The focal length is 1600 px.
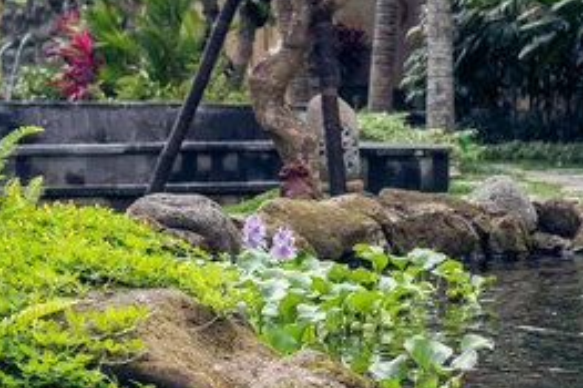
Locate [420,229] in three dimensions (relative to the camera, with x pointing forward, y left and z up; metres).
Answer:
(11.77, -0.95, -0.26)

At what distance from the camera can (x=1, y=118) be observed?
1642 cm

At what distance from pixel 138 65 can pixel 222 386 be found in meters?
16.4

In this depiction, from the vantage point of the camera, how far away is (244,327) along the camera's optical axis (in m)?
6.39

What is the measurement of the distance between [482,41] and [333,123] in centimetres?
1004

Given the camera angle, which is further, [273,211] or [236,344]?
[273,211]

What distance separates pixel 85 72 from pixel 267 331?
614 inches

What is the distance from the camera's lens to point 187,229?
33.2ft

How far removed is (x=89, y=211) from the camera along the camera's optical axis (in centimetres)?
777

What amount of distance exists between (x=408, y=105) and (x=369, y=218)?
44.1 feet

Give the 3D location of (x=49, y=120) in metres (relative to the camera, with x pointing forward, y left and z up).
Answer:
(16.28, 2.43, 0.74)

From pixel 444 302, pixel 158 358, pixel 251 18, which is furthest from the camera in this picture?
pixel 251 18

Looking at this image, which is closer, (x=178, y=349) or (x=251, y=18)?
(x=178, y=349)

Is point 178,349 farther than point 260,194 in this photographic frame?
No

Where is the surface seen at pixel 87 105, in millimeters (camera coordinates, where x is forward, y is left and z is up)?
(16382, 2066, 899)

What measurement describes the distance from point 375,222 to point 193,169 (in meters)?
3.30

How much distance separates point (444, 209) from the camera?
12.1 meters

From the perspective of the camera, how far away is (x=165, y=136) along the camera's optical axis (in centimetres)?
1639

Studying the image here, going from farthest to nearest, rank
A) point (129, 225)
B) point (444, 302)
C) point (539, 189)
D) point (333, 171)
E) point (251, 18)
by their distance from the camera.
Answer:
point (251, 18) → point (539, 189) → point (333, 171) → point (444, 302) → point (129, 225)

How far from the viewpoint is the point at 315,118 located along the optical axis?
1545cm

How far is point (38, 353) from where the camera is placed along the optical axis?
5.12m

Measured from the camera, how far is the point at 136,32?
67.7 ft

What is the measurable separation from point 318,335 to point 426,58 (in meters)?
13.9
